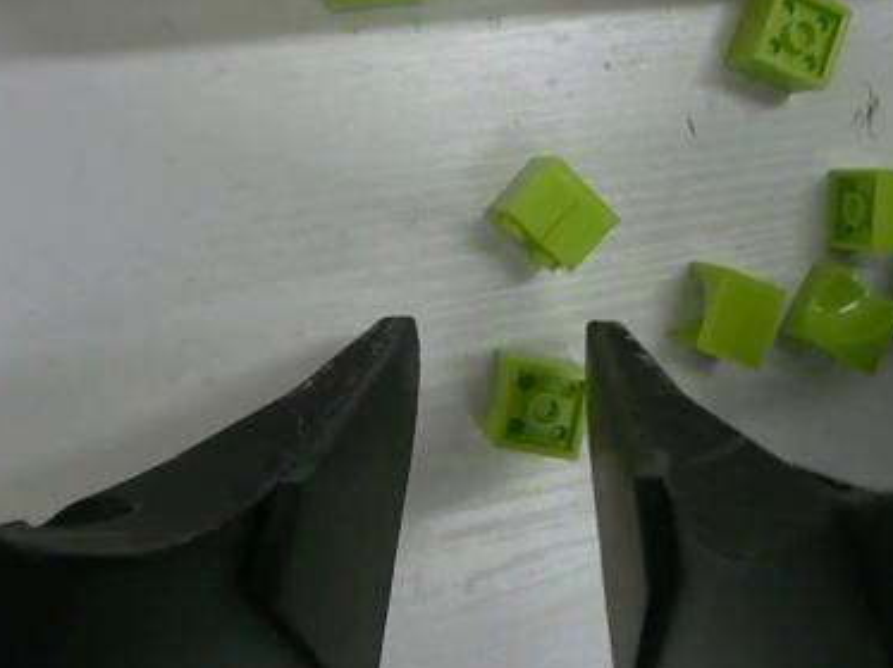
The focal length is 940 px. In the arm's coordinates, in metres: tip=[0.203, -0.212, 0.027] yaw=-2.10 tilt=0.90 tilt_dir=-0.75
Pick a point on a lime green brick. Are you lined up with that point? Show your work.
Lime green brick: pixel (848, 320)
Spot straight below the gripper: (485, 324)
Error right in the image: about 0.070 m
Error up in the image: about -0.001 m
Image right, in the arm's axes = (cos(yaw), sin(yaw)) = (cos(-2.10), sin(-2.10)) = (-0.505, -0.863)
Image up, in the arm's axes = (-sin(yaw), cos(yaw)) = (0.863, -0.505)
Move = error right * image right + error up * image up = 0.070 * (-0.505, -0.863) + (-0.001) * (0.863, -0.505) = (-0.036, -0.060) m
Goal = tip + move = (0.203, -0.212) + (-0.036, -0.060) = (0.167, -0.272) m
Distance to move = sqrt((-0.036)^2 + (-0.060)^2) = 0.070 m
Lined up (within 0.02 m)? 0.070 >= 0.02, so no
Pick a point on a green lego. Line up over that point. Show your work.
Green lego: pixel (791, 34)
Spot straight below the gripper: (485, 324)
Error right in the image: about 0.054 m
Error up in the image: about 0.054 m
Image right, in the arm's axes = (cos(yaw), sin(yaw)) = (cos(-2.10), sin(-2.10)) = (-0.505, -0.863)
Image up, in the arm's axes = (-sin(yaw), cos(yaw)) = (0.863, -0.505)
Move = error right * image right + error up * image up = 0.054 * (-0.505, -0.863) + 0.054 * (0.863, -0.505) = (0.019, -0.074) m
Goal = tip + move = (0.203, -0.212) + (0.019, -0.074) = (0.222, -0.286) m
Distance to move = sqrt(0.019^2 + (-0.074)^2) = 0.076 m
Lined up to begin with (within 0.02 m)? 0.076 >= 0.02, so no
